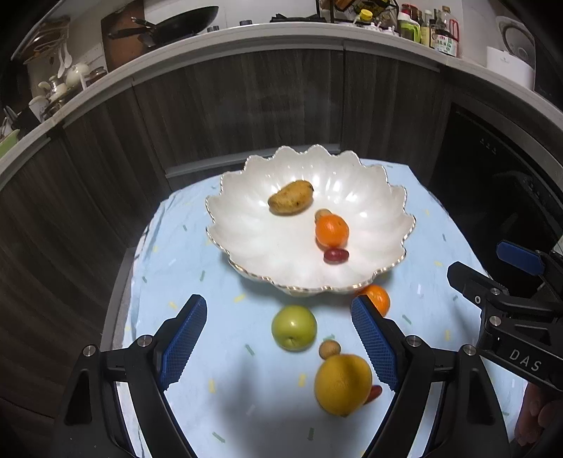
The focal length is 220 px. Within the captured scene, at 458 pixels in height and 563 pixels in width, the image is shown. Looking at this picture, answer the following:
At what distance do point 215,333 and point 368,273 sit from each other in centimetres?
19.2

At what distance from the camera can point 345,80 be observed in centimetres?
45.7

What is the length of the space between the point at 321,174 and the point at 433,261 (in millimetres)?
240

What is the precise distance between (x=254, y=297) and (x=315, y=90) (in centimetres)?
54.5

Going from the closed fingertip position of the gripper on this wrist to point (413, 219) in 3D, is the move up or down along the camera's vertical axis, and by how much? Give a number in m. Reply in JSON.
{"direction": "up", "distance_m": 0.060}

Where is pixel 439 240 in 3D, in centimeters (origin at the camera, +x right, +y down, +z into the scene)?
(26.3, 0.0, 28.4)

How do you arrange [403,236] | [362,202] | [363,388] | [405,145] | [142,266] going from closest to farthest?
[363,388]
[403,236]
[142,266]
[362,202]
[405,145]

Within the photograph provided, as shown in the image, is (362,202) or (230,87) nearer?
(362,202)

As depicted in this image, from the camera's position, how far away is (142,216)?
2.430ft

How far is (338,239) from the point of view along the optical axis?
10.66 inches

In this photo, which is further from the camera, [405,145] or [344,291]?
[405,145]

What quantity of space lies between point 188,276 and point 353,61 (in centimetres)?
63.9

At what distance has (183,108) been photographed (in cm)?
47.7

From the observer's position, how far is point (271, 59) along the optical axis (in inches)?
16.03

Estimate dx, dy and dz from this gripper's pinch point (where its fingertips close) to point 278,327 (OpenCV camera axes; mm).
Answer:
(-1, 50, 68)

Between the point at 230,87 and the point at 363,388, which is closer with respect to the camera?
the point at 363,388

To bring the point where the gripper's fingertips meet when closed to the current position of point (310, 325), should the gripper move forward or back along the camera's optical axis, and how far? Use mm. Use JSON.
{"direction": "forward", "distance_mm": 68}

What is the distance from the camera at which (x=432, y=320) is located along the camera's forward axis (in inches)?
8.27

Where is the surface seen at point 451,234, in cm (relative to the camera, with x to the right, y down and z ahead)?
(29.7, -1.0, 28.4)

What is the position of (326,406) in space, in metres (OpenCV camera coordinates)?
(0.041, 0.144, 0.144)

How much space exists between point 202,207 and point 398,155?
26.76 inches

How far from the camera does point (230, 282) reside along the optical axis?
0.900ft

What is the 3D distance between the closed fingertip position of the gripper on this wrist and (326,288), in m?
0.09

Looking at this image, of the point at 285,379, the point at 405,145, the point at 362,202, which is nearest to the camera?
the point at 285,379

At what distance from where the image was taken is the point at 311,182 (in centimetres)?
37.3

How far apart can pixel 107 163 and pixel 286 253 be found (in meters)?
0.71

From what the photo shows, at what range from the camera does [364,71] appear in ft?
1.42
